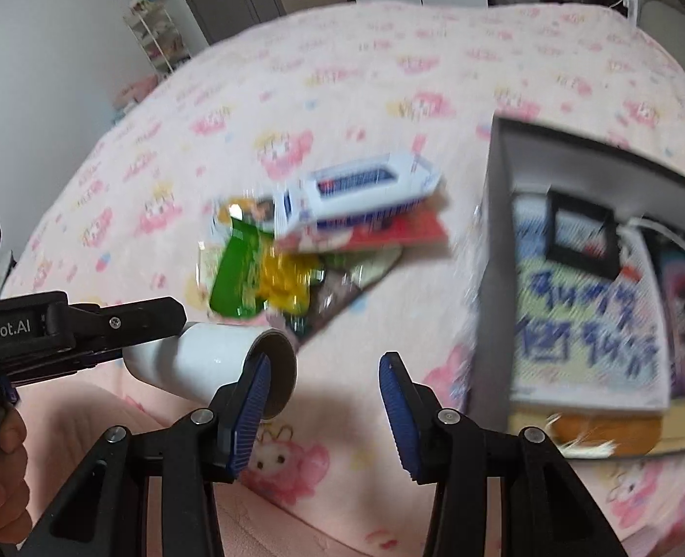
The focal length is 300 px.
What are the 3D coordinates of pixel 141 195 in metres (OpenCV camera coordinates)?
(-0.358, -0.150, 0.438)

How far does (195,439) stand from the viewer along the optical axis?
0.065 metres

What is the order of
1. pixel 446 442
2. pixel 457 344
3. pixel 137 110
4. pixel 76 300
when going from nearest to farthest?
pixel 446 442, pixel 457 344, pixel 76 300, pixel 137 110

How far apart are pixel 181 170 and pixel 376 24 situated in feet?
2.331

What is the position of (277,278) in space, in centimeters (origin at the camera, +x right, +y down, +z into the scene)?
(-5.5, 0.0, 25.2)

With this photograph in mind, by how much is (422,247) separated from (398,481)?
192 millimetres

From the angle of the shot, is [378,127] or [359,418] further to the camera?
[378,127]

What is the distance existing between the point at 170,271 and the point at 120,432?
0.317 m

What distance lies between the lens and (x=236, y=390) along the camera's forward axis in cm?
9.0

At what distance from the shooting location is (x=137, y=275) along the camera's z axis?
0.342m

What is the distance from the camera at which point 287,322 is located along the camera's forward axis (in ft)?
0.814

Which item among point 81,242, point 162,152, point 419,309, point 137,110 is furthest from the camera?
point 137,110

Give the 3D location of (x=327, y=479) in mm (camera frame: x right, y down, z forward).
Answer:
(-10, 157, 199)

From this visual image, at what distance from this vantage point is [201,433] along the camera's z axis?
67 millimetres

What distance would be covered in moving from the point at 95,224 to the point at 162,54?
218.8cm

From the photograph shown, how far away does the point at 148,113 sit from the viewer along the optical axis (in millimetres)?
708

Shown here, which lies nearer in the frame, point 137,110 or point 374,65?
point 374,65

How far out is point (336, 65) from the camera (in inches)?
20.48

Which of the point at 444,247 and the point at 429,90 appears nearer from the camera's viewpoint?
the point at 444,247

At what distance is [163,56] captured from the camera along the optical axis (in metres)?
1.568

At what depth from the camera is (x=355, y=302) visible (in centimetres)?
25.4

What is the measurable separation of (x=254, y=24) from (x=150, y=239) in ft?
8.322

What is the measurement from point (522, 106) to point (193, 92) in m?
0.809
